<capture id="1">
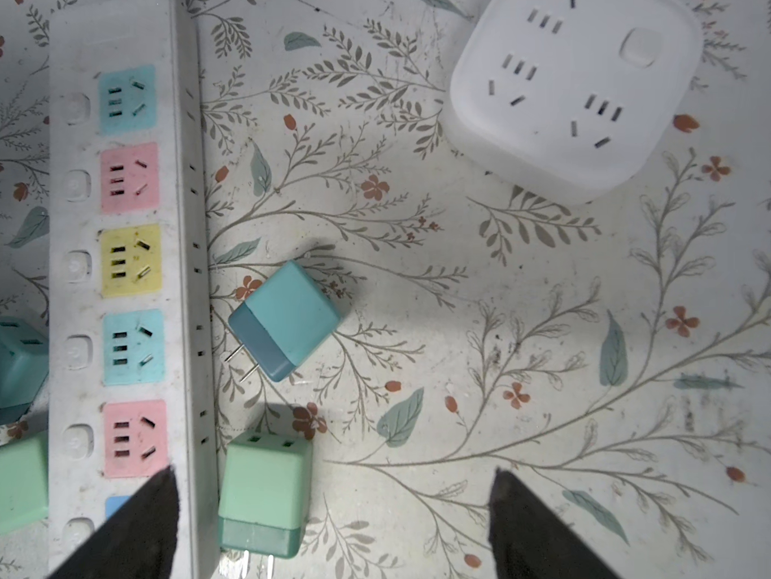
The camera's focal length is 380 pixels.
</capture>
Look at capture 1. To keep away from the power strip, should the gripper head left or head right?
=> right
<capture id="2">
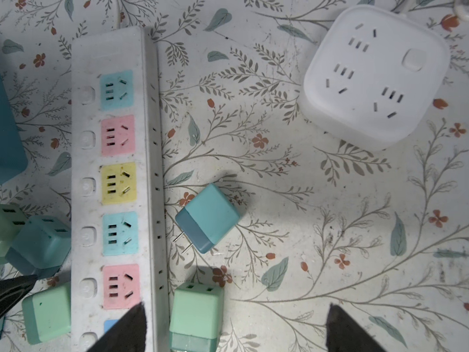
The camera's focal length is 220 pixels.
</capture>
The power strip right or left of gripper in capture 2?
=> left
